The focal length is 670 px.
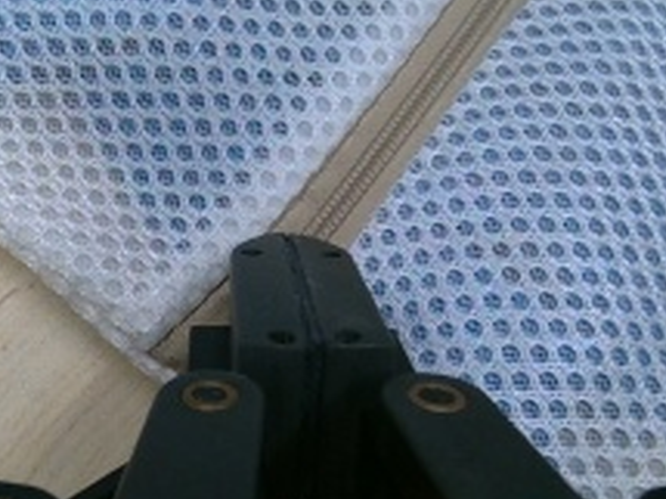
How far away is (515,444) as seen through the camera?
6.7 cm

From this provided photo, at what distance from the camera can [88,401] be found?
10.4 centimetres

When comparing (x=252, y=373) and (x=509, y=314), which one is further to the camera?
(x=509, y=314)

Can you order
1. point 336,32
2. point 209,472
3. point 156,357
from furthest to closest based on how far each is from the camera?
1. point 336,32
2. point 156,357
3. point 209,472

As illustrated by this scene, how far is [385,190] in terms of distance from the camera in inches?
4.43

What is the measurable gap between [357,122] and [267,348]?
54mm

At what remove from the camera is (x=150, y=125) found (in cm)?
10.3

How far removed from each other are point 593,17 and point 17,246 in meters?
0.11

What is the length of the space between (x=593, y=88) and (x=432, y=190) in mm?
36

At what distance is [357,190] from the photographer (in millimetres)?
112

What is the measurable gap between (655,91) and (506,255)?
2.21 inches

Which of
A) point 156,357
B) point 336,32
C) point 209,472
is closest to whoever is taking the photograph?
point 209,472

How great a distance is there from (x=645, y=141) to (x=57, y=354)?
11.3 centimetres

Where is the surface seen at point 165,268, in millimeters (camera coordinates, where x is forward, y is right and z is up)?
(98, -25, -3)

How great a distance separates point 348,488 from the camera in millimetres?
79

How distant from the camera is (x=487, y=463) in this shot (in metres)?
0.06

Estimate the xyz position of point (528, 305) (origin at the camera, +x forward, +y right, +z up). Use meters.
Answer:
(0.106, 0.029, -0.009)

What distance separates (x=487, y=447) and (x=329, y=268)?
0.04m

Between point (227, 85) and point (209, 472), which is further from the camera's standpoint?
point (227, 85)

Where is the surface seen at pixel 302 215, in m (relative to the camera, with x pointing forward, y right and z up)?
(0.109, -0.005, 0.005)

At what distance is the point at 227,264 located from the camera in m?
0.10

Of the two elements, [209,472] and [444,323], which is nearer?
[209,472]

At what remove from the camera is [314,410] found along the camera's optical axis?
8.0 cm
